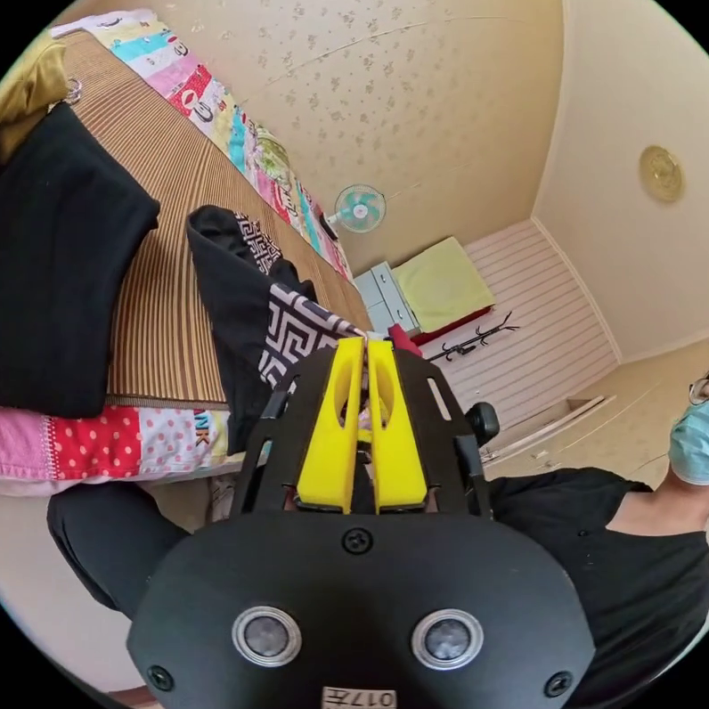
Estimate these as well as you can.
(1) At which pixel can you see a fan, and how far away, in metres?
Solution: <357, 207>, 1.6 m
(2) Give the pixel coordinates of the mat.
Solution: <170, 203>
